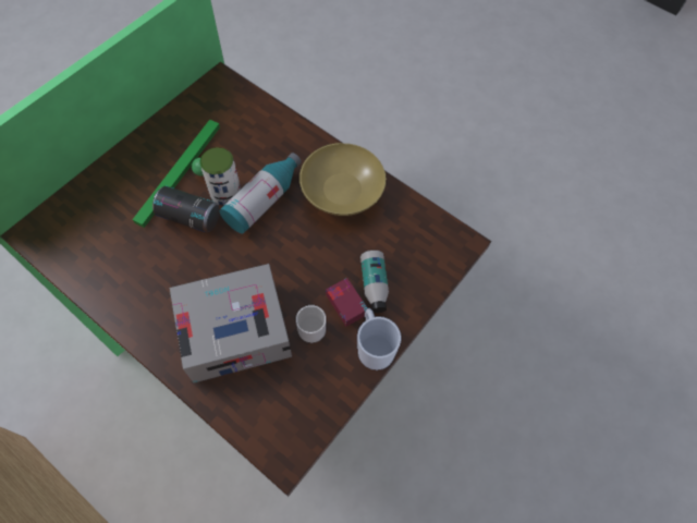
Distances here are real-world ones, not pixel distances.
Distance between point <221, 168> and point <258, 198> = 9.6 cm
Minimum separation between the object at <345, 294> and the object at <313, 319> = 3.2 cm
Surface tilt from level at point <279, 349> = 89 degrees
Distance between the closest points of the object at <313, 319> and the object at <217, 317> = 2.3 cm
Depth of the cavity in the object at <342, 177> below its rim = 4.3 cm
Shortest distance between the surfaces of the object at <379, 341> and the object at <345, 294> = 1.0 cm
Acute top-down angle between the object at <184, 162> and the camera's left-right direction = 64 degrees
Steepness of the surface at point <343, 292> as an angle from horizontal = 0 degrees
